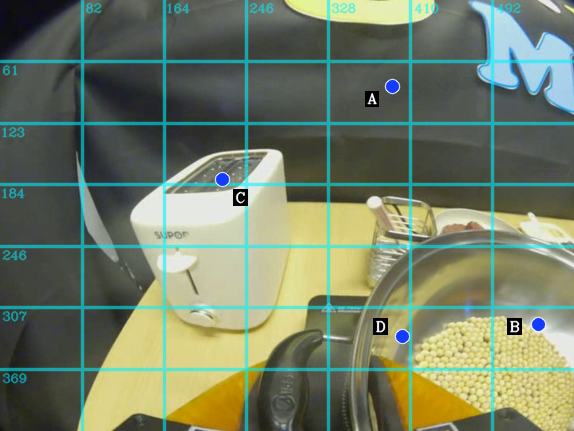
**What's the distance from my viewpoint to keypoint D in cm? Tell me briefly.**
Roughly 17.0 cm from the viewpoint.

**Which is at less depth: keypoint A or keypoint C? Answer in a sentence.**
Pretty sure it's keypoint C.

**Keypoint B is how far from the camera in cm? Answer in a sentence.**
It's roughly 15.3 cm from the lens.

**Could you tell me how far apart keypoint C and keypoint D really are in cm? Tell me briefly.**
Straight line: 24.6 cm.

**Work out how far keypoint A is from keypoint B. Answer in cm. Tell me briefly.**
Close to 50.7 cm.

